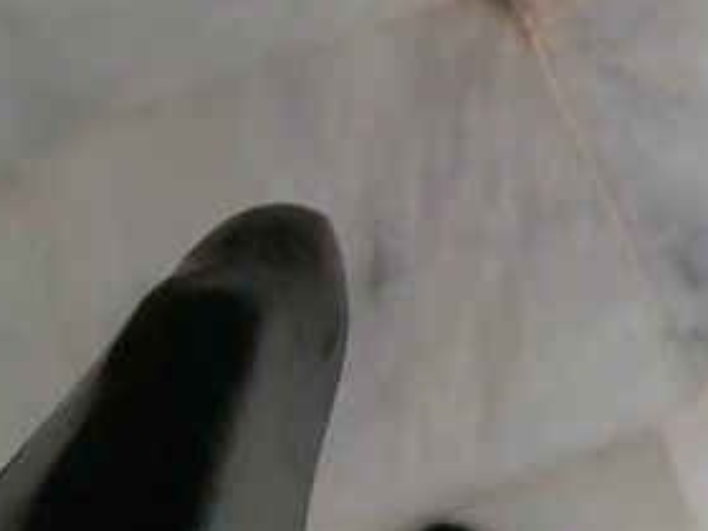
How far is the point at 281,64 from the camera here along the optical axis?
0.715 m

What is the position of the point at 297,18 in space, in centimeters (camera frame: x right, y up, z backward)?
(-3.9, 17.5, -72.0)

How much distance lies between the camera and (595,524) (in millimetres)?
638

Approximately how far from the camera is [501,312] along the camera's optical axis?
2.179 ft

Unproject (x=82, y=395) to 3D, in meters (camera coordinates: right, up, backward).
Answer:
(-0.017, -0.008, -0.070)

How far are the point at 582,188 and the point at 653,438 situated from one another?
16.5cm

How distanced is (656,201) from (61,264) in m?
0.401

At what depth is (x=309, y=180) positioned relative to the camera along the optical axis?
2.288 feet

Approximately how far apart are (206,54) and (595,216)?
29.7 centimetres

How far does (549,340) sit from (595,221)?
83 millimetres

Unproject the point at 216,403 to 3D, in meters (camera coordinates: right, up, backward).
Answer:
(-0.008, -0.008, -0.065)

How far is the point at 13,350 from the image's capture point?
0.714 metres

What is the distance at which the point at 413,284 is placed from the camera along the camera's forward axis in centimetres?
67.6

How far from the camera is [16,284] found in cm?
72.4

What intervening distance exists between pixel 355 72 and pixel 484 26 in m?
0.095

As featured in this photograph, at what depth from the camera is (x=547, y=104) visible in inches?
26.67

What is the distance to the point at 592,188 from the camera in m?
0.665

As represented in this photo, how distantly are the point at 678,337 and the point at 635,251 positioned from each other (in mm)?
61
